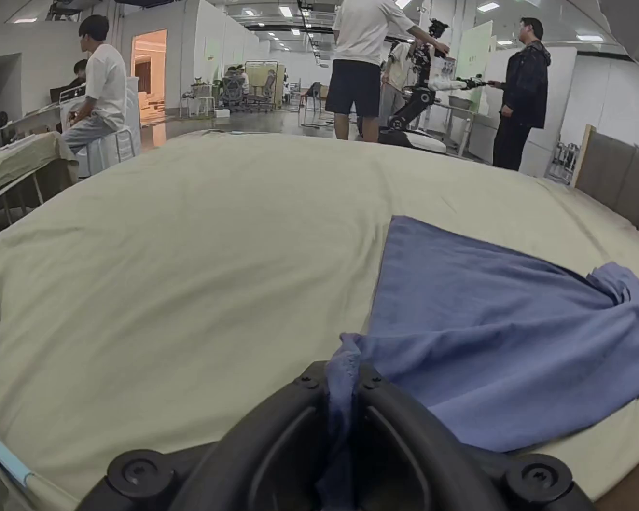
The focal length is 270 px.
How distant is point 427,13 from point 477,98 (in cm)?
337.4

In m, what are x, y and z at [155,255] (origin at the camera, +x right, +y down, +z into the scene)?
(-0.193, 0.001, 0.288)

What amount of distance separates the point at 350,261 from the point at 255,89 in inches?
288.26

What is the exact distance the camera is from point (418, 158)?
87.1cm

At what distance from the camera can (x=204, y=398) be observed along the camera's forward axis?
15.8 cm

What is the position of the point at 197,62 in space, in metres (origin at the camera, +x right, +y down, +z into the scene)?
(-3.134, -4.720, 5.258)

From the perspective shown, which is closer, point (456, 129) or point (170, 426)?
point (170, 426)

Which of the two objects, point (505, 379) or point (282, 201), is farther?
point (282, 201)

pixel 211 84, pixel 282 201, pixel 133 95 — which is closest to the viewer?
pixel 282 201

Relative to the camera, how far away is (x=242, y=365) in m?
0.184

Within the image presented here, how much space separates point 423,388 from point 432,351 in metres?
0.028

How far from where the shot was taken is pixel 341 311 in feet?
0.782

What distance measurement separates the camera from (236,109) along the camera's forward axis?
589.2cm

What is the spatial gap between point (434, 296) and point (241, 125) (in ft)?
16.440

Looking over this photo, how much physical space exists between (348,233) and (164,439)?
30.8cm

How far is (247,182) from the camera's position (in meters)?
0.508

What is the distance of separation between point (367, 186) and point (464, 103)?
149.87 inches

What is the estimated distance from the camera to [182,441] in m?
0.130

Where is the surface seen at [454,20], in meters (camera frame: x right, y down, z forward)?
(2.855, -5.170, 4.001)

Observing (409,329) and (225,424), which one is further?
(409,329)

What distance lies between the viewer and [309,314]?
0.234m

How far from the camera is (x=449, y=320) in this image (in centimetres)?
22.3

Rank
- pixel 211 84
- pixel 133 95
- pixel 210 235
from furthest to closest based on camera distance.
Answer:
1. pixel 211 84
2. pixel 133 95
3. pixel 210 235
